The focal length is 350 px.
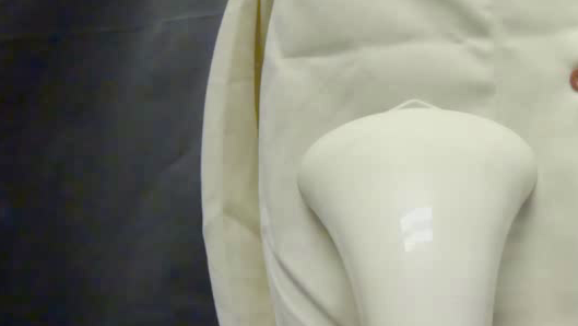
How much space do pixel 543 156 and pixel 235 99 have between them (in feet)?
0.557

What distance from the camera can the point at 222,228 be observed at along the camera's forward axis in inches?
7.94

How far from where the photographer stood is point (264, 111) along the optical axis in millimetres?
192

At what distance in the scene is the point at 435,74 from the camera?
15.0 centimetres

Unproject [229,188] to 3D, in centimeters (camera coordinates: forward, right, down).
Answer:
(20.4, -3.5, 1.5)

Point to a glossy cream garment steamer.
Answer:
(423,260)

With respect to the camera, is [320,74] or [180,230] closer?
[320,74]

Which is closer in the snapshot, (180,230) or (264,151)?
(264,151)

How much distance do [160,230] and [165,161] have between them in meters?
0.088

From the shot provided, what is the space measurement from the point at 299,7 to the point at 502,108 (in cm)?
12.6

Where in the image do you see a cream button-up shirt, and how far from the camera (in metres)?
(498, 95), 0.138 metres

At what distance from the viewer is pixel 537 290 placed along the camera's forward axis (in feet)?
0.403

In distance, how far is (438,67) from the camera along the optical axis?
0.492 feet

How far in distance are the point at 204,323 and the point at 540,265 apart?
1.195 ft

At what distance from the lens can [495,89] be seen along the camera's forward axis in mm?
139

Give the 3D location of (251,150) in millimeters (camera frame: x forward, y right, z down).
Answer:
(208, -22, -9)

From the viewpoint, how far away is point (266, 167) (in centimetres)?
19.0

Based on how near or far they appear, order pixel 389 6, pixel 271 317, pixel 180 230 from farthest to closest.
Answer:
pixel 180 230, pixel 271 317, pixel 389 6

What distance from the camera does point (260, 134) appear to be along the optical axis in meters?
0.195
